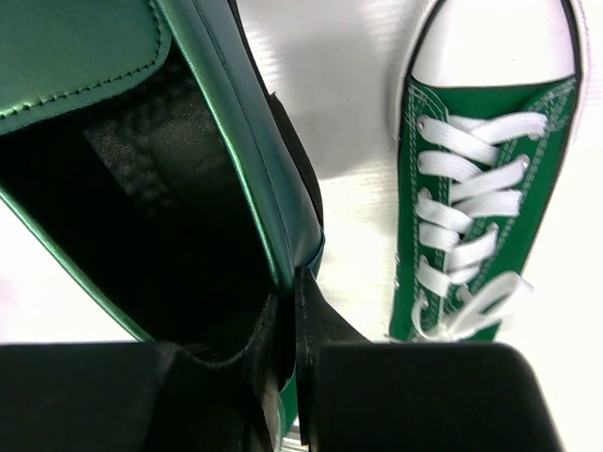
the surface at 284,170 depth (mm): 128
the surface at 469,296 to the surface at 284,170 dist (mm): 116
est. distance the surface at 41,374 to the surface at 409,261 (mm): 192
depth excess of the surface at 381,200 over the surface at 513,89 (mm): 86
